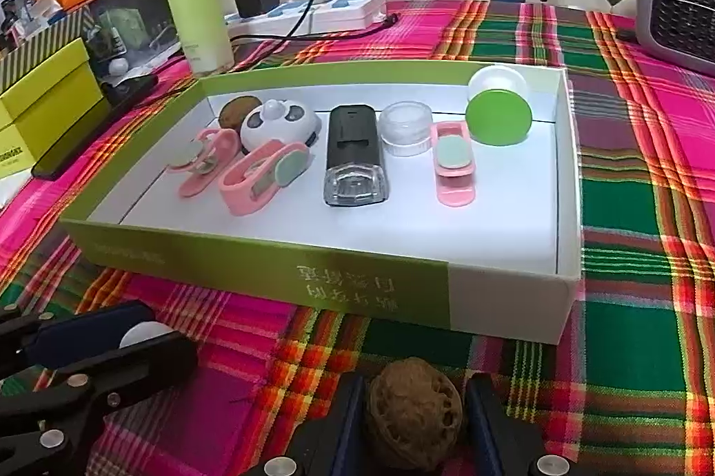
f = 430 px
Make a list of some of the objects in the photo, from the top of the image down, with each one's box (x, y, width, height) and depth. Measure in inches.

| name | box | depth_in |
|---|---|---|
| green and white box | [62, 61, 519, 283] | 6.3 |
| green round container | [465, 89, 67, 57] | 7.6 |
| white panda figurine | [239, 99, 82, 53] | 8.6 |
| clear plastic container | [379, 101, 54, 56] | 7.9 |
| pink clip | [430, 121, 46, 86] | 6.7 |
| pink clip | [167, 128, 74, 70] | 8.6 |
| pink clip | [219, 139, 91, 77] | 7.3 |

